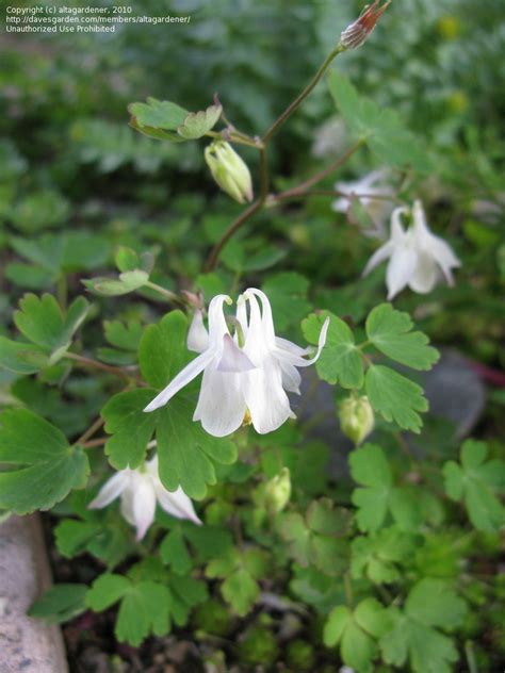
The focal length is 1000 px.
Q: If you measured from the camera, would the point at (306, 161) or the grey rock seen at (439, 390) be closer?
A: The grey rock seen at (439, 390).
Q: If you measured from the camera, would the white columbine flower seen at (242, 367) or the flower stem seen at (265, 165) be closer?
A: The white columbine flower.
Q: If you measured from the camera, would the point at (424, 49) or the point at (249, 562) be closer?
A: The point at (249, 562).
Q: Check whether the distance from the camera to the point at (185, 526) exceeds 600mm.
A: No.
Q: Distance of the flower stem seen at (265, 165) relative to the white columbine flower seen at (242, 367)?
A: About 85mm.
